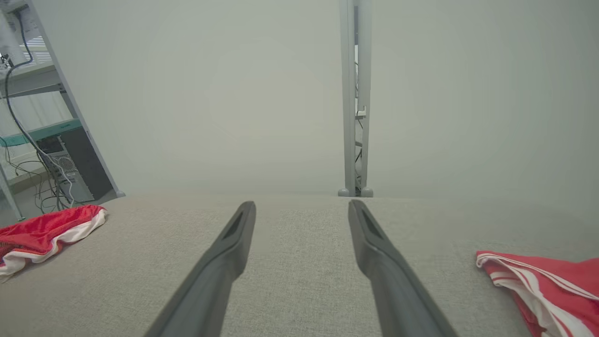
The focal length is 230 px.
1. Compared with the spot at (485, 188), is the spot at (269, 261) closer to the camera?
Yes
2. What's the distance to the spot at (260, 221) from the camera position? Round it.
~41 centimetres
3. Say the depth of the spot at (326, 50). Round it.
~62 centimetres
4. Please tell me the depth of the spot at (520, 266) as seen from the camera. Round it.
~25 centimetres
5. Give an estimate of the distance between the spot at (485, 188) and the spot at (326, 50). Round it.
~61 centimetres
6. depth from camera for the spot at (157, 151)
Round it.
~87 centimetres
